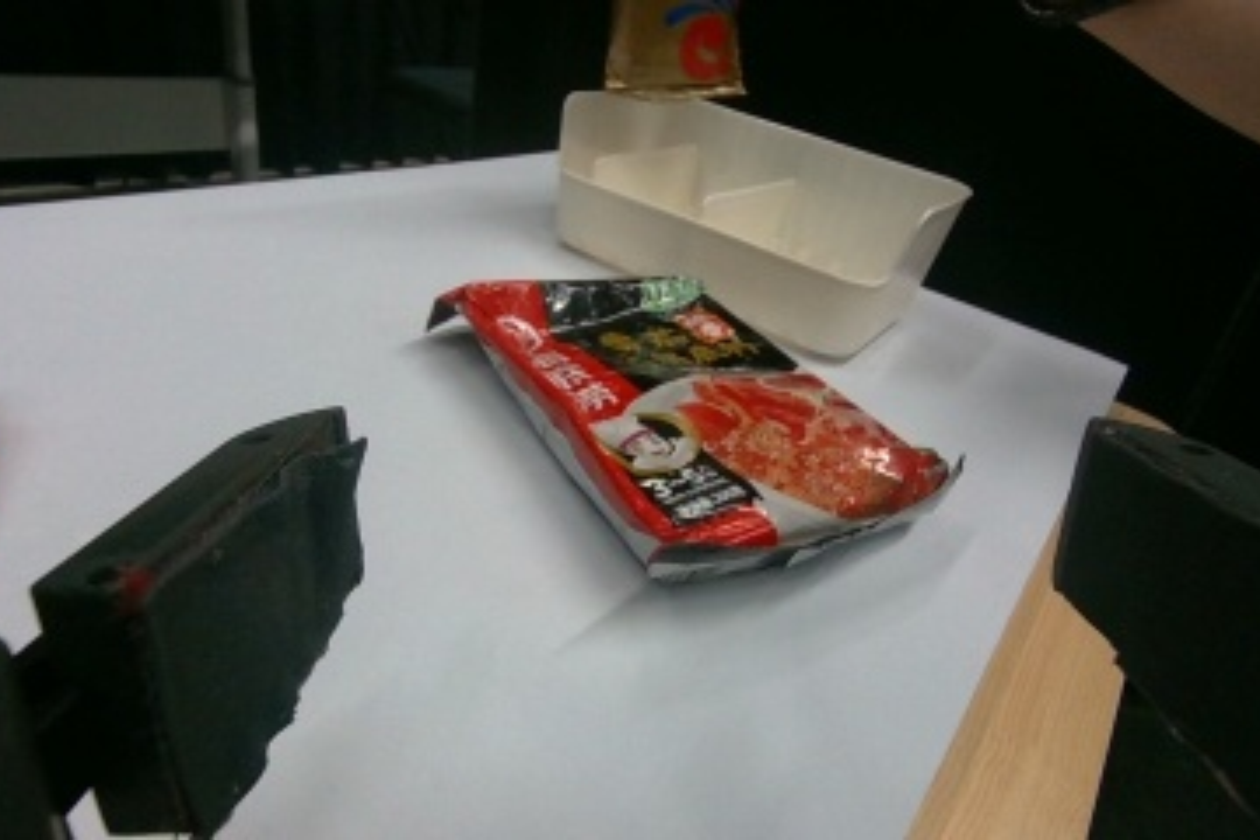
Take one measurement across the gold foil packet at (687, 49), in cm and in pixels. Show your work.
Real size ≈ 7.7 cm
Edges: (610, 49), (736, 49)
Size in the image = 736 - 610 = 126 px
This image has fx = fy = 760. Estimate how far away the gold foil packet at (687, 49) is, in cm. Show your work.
Distance from the camera = focal length × real size / size in the image = 760 × 7.7 / 126 = 46.4 cm
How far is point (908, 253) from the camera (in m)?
0.402
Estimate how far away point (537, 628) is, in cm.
22.9
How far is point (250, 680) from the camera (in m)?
0.071
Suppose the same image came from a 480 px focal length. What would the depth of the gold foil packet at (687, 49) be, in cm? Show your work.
Distance from the camera = focal length × real size / size in the image = 480 × 7.7 / 126 = 29.3 cm
